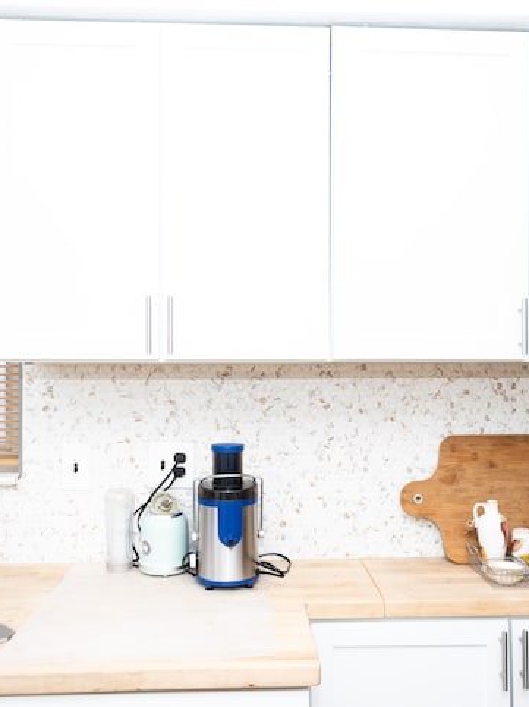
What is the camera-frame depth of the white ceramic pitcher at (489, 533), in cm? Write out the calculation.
Edges: (484, 500), (497, 560)
Real size across the line of sight ≈ 17.4 cm
Size in pixels = √((497 - 484)² + (560 - 500)²) = 61 px
Focal length ≈ 650 px
Distance from the camera = focal length × real size / size in pixels = 650 × 17.4 / 61 = 185.4 cm
